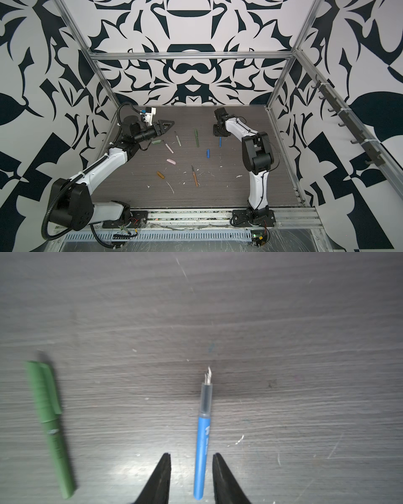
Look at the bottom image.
[request] I'd like the distance from the camera to the dark green pen seen at (55, 448). In cm, please. No need to be exact.
[reply] Approximately 14 centimetres.
[request] does the blue pen seen at (202, 448) exceed 30 centimetres in distance from the camera
(yes/no)
[reply] No.
[request] Checking: how far is the dark green cap seen at (42, 387) from my camera right now? In cm, please. No need to be exact.
[reply] Approximately 14 centimetres.
[request] What's the distance between the blue pen seen at (202, 448) and the dark green cap seen at (42, 387)? In cm, please. No need to be exact.
[reply] Approximately 17 centimetres.
[request] What's the depth to the spot at pixel (297, 381)? In cm, please. No need to be exact.
[reply] Approximately 14 centimetres.
[request] What's the distance from my viewpoint to the spot at pixel (216, 318)? In cm, please. No need to be exact.
[reply] Approximately 14 centimetres.
[request] Give the 3D distance separating the dark green pen seen at (55, 448) and the spot at pixel (313, 382). In cm, please. No need to be exact.
[reply] Approximately 26 centimetres.
